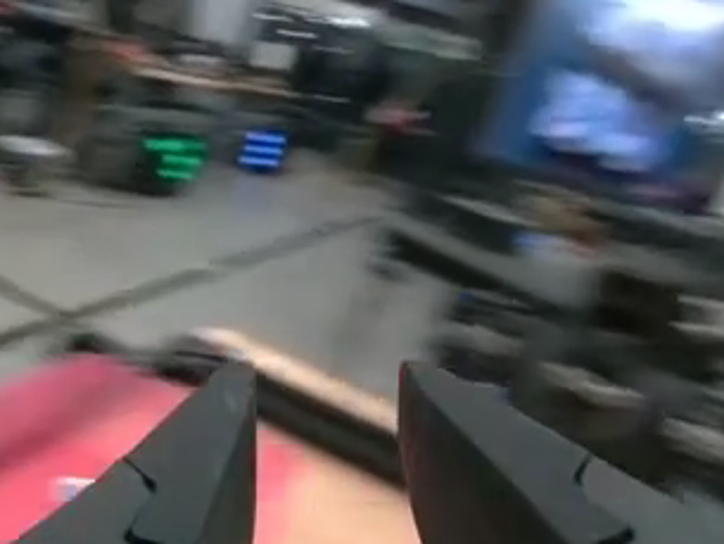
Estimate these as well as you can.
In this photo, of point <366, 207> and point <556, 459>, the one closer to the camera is point <556, 459>.
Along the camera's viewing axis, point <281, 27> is 5.39 meters out.
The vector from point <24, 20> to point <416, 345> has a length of 2.81 meters.
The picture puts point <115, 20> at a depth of 4.41 meters.
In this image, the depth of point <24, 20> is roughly 4.10 meters.
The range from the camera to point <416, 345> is 3.60 meters.
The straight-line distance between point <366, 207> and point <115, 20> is 2.29 meters.
